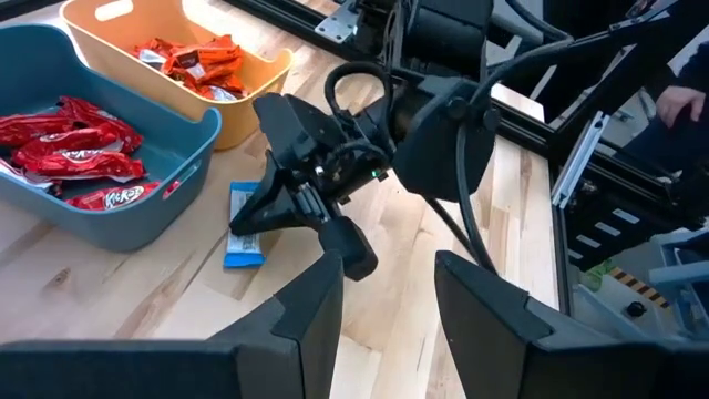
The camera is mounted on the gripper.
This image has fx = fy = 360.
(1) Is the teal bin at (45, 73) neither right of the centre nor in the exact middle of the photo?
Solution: yes
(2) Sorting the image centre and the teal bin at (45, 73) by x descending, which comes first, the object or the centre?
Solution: the centre
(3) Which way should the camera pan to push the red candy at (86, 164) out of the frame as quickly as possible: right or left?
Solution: right
